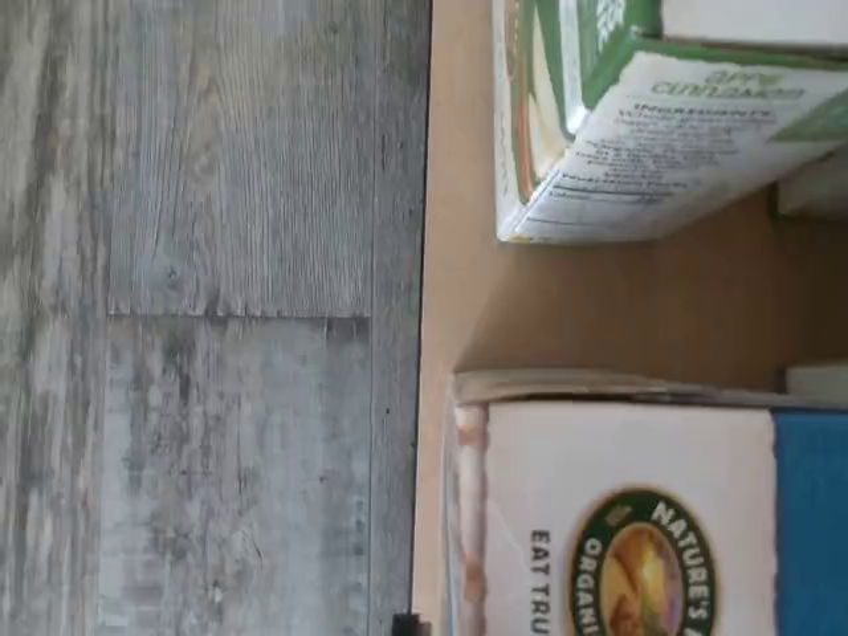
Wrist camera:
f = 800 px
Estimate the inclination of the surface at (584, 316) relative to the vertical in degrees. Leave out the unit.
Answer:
90
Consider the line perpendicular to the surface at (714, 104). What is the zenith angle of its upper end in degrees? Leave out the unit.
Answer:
89
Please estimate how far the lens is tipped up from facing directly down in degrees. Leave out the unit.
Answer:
4
